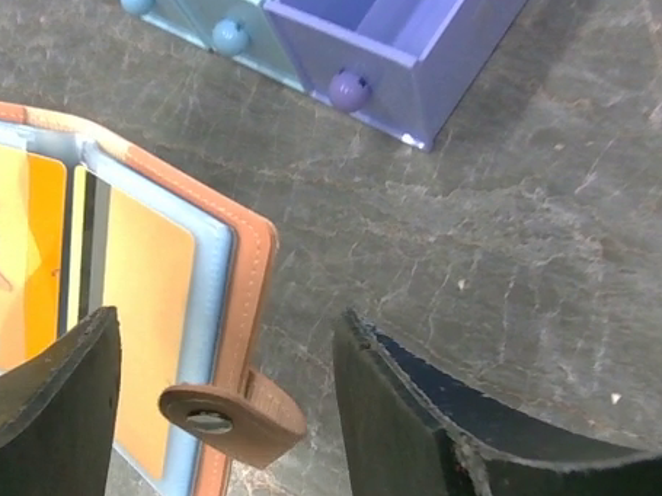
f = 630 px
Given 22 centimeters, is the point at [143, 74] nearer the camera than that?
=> no
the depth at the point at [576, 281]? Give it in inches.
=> 10.9 inches
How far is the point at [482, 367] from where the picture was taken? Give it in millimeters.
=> 274 millimeters
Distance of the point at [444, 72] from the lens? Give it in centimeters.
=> 27.2 centimeters
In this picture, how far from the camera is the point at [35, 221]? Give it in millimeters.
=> 187 millimeters
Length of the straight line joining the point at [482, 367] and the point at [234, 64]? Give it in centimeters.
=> 21.3 centimeters
